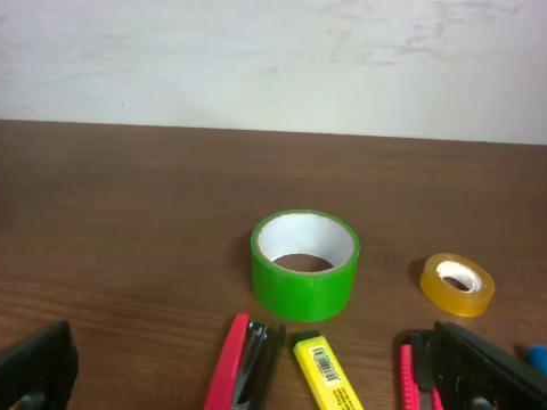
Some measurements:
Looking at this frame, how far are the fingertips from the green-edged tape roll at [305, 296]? Roughly 192 mm
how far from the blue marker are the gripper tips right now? Roughly 262 mm
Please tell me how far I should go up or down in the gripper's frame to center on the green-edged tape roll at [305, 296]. 109 mm down
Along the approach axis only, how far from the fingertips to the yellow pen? Roughly 90 mm
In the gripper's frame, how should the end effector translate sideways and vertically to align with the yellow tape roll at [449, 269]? 170 mm right, then 116 mm down
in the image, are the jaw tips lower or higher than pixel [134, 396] Higher
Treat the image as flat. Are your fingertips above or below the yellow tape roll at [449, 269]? Below
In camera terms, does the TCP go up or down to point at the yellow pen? Down
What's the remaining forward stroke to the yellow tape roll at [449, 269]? Roughly 201 mm
